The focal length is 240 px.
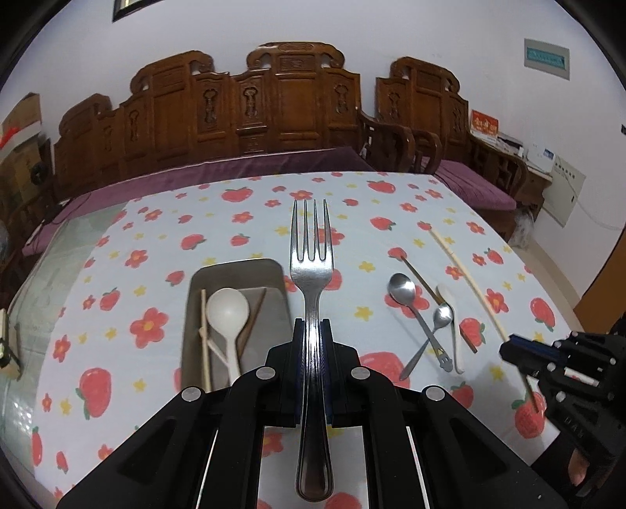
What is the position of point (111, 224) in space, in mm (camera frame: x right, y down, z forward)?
(-554, -115, 484)

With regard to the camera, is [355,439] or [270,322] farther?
[270,322]

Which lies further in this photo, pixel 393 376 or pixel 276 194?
pixel 276 194

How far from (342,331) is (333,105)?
4.051 ft

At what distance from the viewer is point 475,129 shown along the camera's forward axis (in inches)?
46.97

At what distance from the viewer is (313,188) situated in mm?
588

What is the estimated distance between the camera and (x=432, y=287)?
354mm

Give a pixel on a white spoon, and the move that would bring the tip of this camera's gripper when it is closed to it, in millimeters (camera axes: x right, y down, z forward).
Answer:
[227, 309], offset (-108, 20, 158)

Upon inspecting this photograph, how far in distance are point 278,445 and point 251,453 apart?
0.20 meters

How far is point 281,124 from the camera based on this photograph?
1100 mm

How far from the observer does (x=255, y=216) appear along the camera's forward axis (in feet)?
1.59

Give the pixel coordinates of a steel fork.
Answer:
[311,259]

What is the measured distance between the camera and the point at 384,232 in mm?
458

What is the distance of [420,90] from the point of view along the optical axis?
1060 mm

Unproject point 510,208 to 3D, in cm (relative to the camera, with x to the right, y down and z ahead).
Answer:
(101.1, -29.5, 89.4)

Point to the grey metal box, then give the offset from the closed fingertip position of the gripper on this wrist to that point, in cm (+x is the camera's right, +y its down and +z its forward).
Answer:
(273, 269), offset (-5.2, -3.0, 18.5)

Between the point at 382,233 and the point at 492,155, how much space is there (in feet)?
4.15

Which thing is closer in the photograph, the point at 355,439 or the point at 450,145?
the point at 355,439

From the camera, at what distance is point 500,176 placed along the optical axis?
1.02m

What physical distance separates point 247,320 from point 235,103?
3.946ft
